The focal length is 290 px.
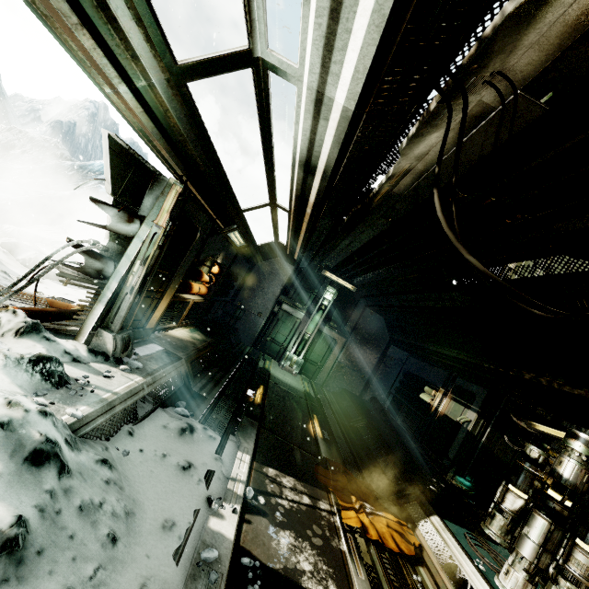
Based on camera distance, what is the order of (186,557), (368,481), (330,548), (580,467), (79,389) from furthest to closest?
(368,481) → (580,467) → (330,548) → (79,389) → (186,557)

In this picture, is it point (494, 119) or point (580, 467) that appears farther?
point (580, 467)

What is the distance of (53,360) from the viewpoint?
3088 mm

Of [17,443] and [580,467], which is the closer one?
[17,443]

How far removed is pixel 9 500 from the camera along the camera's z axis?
6.09 ft

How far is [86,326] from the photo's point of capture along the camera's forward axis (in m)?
4.07

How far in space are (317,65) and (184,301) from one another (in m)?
6.40

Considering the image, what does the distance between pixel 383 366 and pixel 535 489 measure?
873 centimetres

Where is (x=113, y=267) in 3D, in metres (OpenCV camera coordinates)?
(-2.67, -0.40, 4.35)

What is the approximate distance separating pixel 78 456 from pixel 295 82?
366cm

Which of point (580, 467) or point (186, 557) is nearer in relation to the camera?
point (186, 557)

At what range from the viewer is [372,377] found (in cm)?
1312

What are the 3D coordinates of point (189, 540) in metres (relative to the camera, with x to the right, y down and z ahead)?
(-0.98, 2.29, 2.74)

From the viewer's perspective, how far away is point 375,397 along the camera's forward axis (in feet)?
43.0

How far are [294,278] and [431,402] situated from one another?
713cm

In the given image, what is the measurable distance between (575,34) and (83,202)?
61.9 feet

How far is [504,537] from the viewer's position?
4.43 meters

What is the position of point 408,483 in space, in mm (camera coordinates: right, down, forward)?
(2385, 3969, 6180)

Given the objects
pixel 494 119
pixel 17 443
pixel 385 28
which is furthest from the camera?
pixel 494 119

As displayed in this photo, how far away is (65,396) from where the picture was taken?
3.02 m

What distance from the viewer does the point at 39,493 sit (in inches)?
79.2

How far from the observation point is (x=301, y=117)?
2.90m

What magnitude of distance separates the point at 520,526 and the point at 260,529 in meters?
3.72
